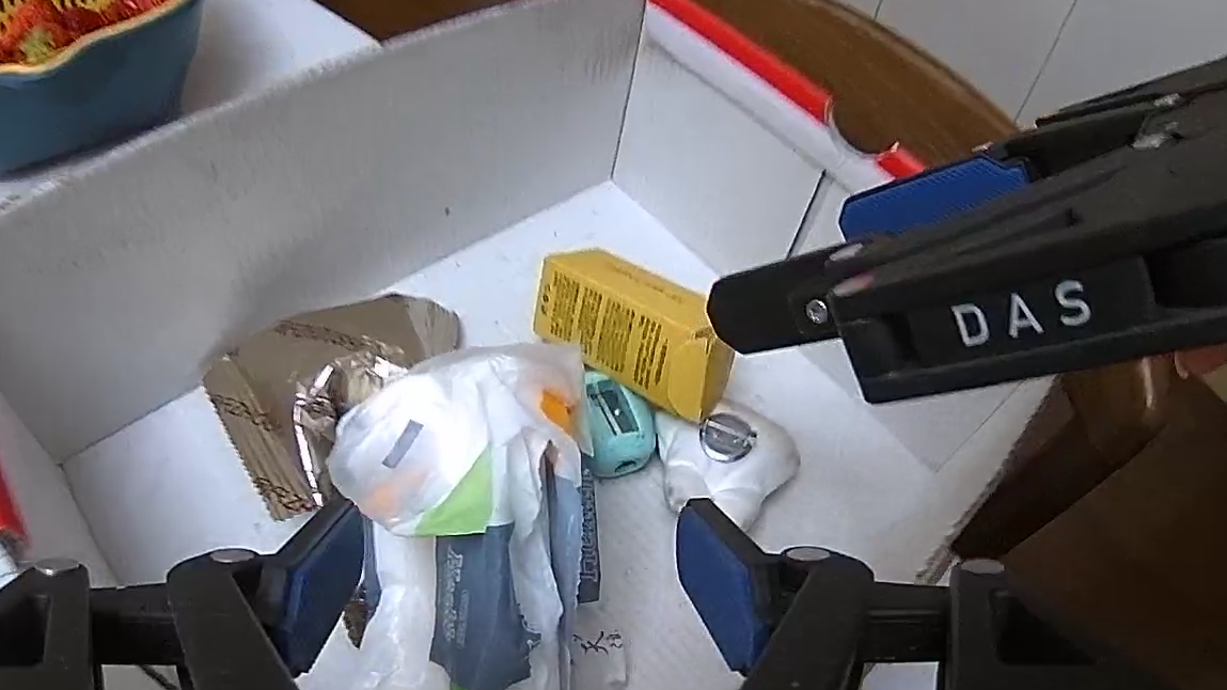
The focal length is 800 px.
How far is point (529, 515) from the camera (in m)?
0.189
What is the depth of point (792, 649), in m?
0.076
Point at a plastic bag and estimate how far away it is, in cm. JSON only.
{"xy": [467, 468], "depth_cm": 19.7}
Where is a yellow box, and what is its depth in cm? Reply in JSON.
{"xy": [639, 328], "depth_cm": 26.6}
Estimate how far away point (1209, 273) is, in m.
0.074
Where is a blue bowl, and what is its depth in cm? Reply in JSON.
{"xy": [10, 121], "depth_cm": 30.9}
